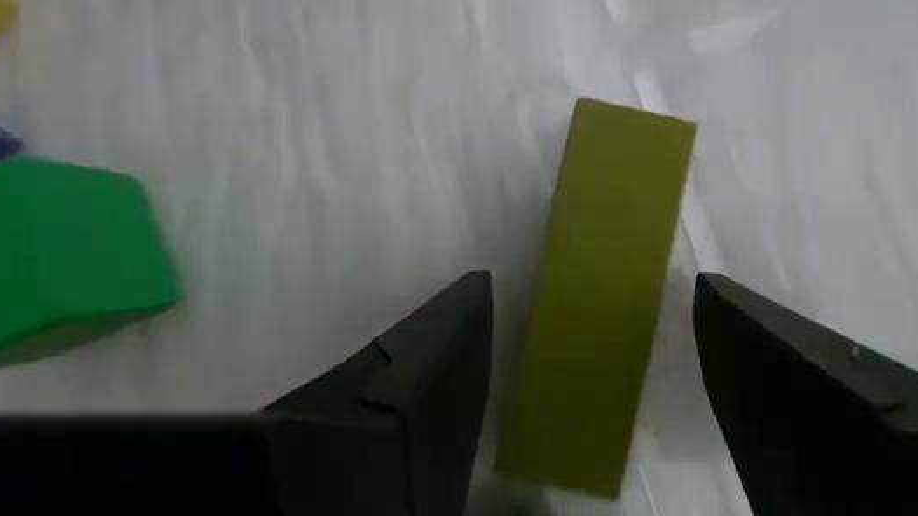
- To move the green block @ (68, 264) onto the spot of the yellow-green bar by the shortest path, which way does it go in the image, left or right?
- right
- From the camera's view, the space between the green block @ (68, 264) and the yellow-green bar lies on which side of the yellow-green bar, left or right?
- left
